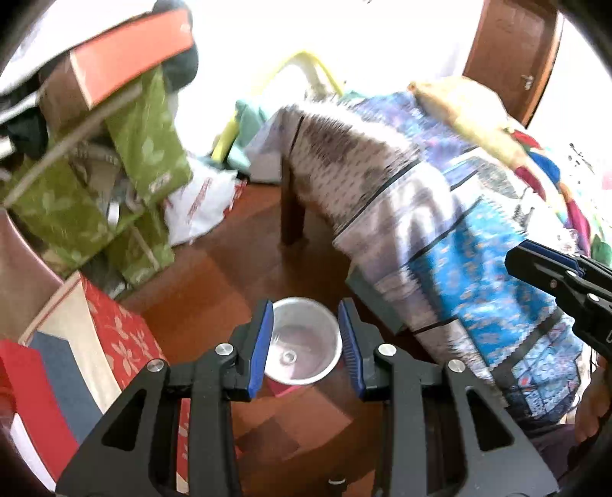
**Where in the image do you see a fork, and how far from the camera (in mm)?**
I'd need a view that shows the fork, and this one doesn't.

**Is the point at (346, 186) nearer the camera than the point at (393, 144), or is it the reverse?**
the point at (393, 144)

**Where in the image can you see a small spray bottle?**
I can't answer that: there isn't a small spray bottle in the photo.

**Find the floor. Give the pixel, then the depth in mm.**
(214, 260), 752 mm

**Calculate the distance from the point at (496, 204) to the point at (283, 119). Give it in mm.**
448 mm

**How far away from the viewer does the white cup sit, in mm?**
597 mm

